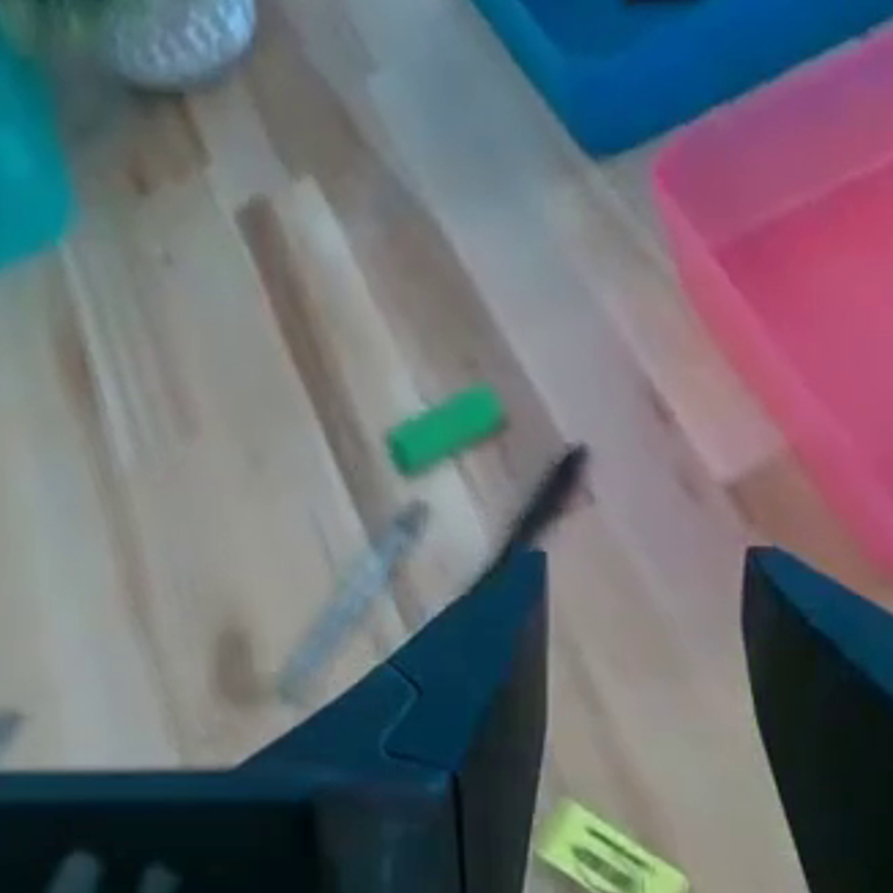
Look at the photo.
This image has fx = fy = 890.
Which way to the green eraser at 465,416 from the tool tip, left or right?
left
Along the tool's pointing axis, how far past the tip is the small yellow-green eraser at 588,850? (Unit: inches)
around 5.0 inches
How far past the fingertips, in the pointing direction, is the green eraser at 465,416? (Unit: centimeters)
around 25.0 centimeters
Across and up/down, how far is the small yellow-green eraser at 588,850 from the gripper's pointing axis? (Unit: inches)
left 0.2 inches, down 6.8 inches
